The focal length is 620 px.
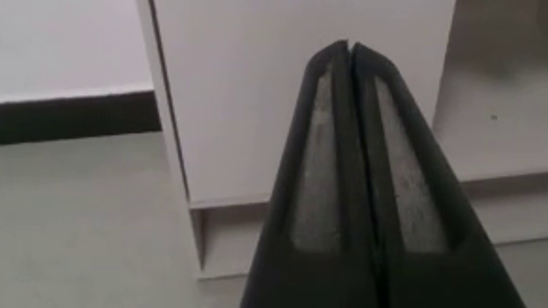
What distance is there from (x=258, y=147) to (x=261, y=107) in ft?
0.17

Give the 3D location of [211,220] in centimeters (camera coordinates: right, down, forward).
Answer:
(-8.3, 8.5, 81.6)

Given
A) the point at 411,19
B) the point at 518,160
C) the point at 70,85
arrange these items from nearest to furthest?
the point at 411,19, the point at 518,160, the point at 70,85

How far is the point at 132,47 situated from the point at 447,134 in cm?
44.4

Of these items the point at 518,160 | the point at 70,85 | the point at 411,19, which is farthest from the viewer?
the point at 70,85

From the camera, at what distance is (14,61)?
33.43 inches

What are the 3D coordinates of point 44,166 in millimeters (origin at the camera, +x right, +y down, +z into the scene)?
(-333, 16, 901)

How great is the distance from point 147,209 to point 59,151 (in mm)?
176

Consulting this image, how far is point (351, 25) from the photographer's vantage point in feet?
1.74

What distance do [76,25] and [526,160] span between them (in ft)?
1.98

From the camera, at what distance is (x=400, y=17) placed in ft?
1.75

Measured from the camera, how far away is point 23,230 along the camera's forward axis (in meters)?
0.83

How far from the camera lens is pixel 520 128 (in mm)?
741

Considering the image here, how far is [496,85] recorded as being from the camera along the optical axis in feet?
2.58

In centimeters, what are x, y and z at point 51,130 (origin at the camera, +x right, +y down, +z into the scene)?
(-33.1, -3.7, 92.1)

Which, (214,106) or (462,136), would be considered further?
(462,136)

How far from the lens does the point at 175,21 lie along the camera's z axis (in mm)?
503

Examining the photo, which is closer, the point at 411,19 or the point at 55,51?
the point at 411,19

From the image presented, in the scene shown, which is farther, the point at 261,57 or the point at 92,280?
the point at 92,280

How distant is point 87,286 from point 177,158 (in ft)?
0.89

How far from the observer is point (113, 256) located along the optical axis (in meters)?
0.81

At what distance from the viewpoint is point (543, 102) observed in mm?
764

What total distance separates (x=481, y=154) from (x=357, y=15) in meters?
0.29
